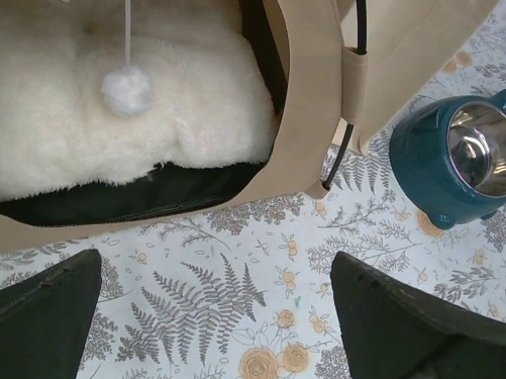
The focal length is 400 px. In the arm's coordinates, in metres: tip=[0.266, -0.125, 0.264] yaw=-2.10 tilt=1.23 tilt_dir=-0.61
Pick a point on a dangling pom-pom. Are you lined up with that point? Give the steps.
Dangling pom-pom: pixel (128, 92)
Going straight down, the gripper lands at: (155, 315)
Offset right in the picture ≈ -0.042 m
Offset up in the picture ≈ 0.151 m
Picture right, in the arm's axes = (cos(yaw), sin(yaw)) = (cos(-2.10), sin(-2.10)) = (-0.505, -0.863)
Picture up, in the arm's axes = (-sin(yaw), cos(yaw)) = (0.863, -0.505)
Move = offset right × picture right + offset up × picture up = -0.042 × (-0.505, -0.863) + 0.151 × (0.863, -0.505) = (0.152, -0.040) m
Goal = tip + move = (0.266, -0.125) + (0.152, -0.040) = (0.418, -0.165) m
Length of the move = √(0.152² + (-0.040)²) = 0.157 m
Lined up (within 0.02 m)? 0.157 ≥ 0.02, so no
